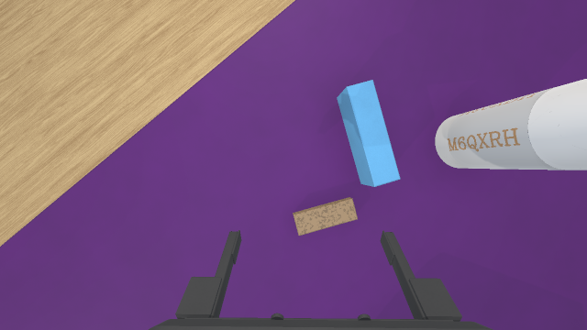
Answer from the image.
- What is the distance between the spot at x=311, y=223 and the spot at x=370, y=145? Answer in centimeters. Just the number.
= 7.6
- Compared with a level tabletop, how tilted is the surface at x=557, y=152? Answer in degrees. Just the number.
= 90
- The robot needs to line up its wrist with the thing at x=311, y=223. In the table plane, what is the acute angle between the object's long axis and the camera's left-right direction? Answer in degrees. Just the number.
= 15
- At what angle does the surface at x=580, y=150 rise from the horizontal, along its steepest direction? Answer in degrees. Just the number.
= 67
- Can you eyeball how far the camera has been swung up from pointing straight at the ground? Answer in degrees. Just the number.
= 4
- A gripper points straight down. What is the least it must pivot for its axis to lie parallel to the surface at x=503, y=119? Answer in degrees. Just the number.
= 0
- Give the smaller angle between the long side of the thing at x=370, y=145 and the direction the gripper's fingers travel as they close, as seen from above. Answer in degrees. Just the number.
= 74
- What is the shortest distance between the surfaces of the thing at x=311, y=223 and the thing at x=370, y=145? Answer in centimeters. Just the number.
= 1.5
